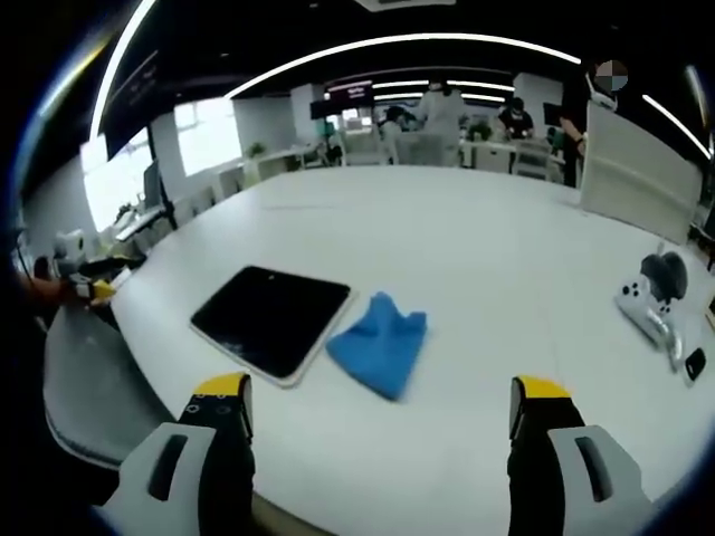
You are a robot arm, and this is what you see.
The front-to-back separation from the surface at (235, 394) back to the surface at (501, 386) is 10.0 centimeters.
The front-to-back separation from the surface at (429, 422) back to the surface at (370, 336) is 7.4 centimeters.
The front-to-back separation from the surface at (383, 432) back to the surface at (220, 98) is 350.2 centimeters.
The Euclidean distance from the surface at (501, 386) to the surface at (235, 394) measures 21.8 centimeters.
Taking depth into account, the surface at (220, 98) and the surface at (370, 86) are 434.9 centimeters apart.
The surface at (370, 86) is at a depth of 226.2 centimeters.
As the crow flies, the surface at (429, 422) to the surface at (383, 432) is 4.0 centimeters.
